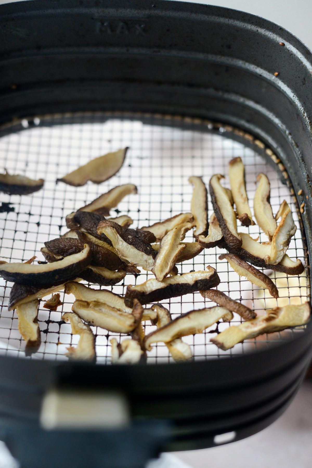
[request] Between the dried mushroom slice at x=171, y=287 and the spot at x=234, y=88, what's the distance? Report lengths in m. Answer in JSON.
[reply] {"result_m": 0.144}
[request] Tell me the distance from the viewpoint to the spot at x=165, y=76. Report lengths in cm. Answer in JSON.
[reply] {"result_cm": 39.3}
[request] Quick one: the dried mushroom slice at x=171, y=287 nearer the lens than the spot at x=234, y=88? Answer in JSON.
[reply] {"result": true}
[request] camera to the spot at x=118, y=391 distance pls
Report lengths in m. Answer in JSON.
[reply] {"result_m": 0.254}
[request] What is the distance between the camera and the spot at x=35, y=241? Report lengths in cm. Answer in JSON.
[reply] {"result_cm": 34.8}
